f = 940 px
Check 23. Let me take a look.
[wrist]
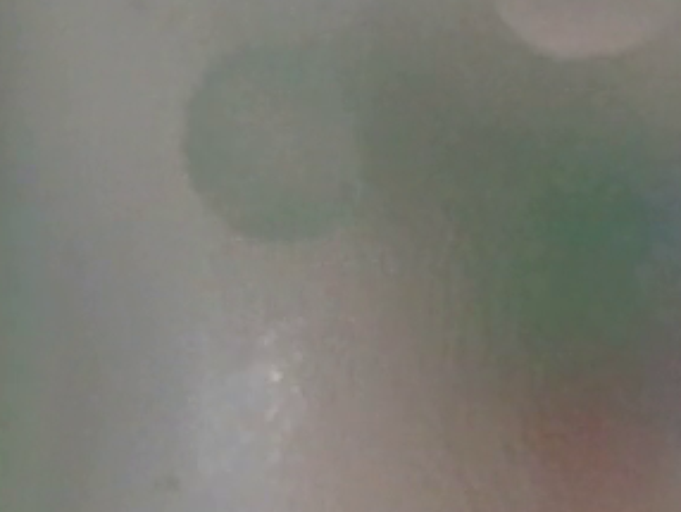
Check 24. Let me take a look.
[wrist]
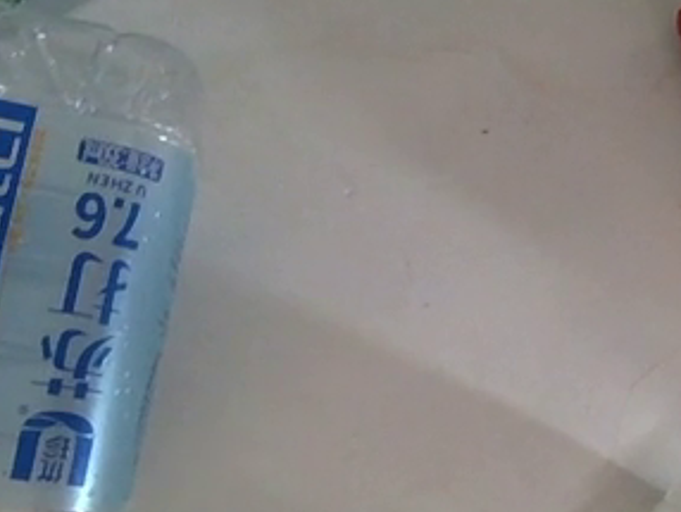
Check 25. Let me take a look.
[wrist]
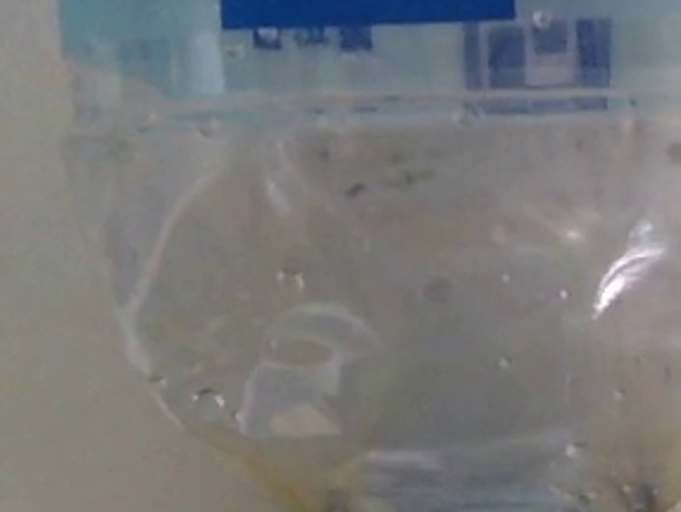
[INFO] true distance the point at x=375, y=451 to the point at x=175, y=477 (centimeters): 4.6
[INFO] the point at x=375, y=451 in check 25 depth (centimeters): 7.3
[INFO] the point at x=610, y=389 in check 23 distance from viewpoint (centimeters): 4.9
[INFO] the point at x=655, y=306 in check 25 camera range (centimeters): 6.8
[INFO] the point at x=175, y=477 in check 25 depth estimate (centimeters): 11.2
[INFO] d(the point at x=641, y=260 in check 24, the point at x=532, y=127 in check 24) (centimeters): 5.0
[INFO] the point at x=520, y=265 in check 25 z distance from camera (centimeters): 6.8
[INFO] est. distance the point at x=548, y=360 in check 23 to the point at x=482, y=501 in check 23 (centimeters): 0.8
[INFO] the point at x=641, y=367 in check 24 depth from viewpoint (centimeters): 25.4
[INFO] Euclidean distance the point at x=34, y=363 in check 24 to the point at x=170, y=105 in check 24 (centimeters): 5.8
